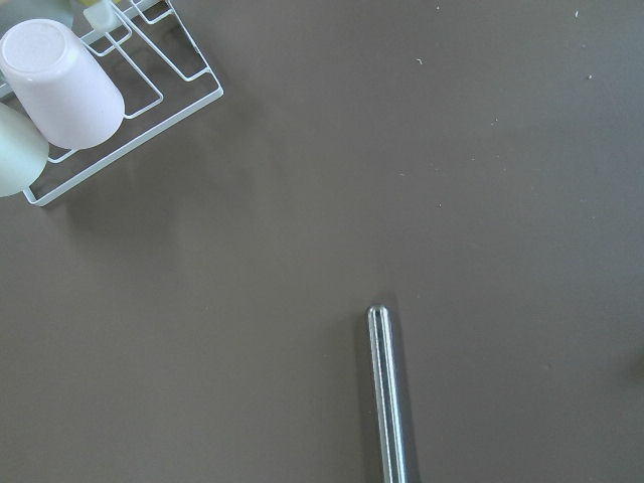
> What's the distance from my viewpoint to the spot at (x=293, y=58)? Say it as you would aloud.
fifty centimetres
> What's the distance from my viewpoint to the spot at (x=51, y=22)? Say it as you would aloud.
thirty-four centimetres
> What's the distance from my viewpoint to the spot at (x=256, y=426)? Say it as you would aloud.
forty-six centimetres
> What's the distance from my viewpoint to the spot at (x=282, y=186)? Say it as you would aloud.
forty-eight centimetres
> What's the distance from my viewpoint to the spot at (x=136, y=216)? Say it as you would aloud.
forty-nine centimetres
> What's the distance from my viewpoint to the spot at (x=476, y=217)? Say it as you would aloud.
forty-eight centimetres
